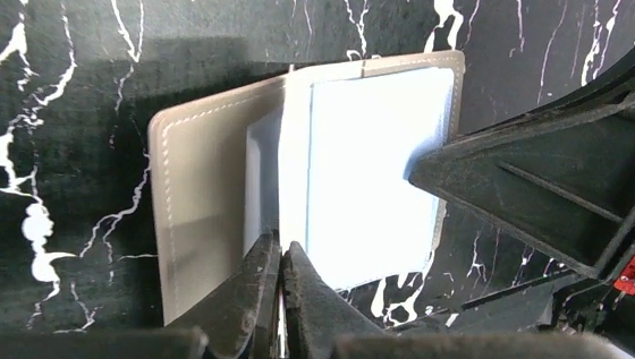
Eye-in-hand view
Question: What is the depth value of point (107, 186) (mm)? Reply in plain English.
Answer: From where the picture was taken, point (107, 186) is about 158 millimeters away.

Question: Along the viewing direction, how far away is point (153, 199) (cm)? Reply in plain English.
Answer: From the viewpoint of this photo, point (153, 199) is 16 centimeters away.

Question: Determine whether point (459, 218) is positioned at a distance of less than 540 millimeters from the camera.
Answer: Yes

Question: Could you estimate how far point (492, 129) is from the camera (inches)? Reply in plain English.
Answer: Point (492, 129) sits 8 inches from the camera.

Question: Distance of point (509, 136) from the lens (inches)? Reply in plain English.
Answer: Point (509, 136) lies at roughly 8 inches from the camera.

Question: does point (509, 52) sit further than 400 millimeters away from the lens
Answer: No

